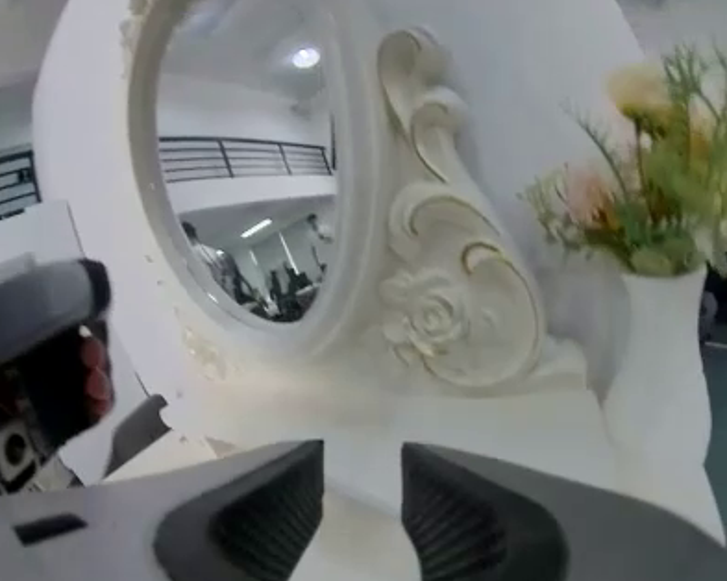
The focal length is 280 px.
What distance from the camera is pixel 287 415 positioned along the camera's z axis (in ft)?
1.189

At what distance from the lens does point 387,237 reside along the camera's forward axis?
24.4 centimetres

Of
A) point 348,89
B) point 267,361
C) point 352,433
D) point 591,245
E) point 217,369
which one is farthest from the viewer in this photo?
point 217,369

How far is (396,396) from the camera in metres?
0.310

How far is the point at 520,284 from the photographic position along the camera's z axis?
0.199 meters

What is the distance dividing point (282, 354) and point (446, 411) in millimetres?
237

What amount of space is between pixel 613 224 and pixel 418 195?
0.456ft

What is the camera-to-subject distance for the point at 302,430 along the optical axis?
31.8 cm

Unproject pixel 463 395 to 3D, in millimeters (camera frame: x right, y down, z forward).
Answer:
(101, 106, 262)

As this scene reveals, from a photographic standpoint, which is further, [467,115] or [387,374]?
[387,374]

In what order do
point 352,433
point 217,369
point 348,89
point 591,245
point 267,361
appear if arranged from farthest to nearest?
1. point 217,369
2. point 267,361
3. point 352,433
4. point 348,89
5. point 591,245

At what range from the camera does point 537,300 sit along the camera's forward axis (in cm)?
19.7

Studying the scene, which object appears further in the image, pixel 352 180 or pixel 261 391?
pixel 261 391

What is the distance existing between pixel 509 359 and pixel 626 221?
0.147 metres

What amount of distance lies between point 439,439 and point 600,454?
133mm

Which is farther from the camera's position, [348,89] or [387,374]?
[387,374]

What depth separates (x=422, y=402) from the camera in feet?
0.933

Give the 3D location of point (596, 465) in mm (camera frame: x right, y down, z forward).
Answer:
(162, 120, 138)

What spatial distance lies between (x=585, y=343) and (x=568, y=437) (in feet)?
0.293

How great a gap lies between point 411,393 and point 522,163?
25.1 centimetres

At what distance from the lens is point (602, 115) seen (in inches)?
6.13

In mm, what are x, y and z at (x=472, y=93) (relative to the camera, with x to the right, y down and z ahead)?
(83, -154, 185)

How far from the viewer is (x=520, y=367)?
0.222m
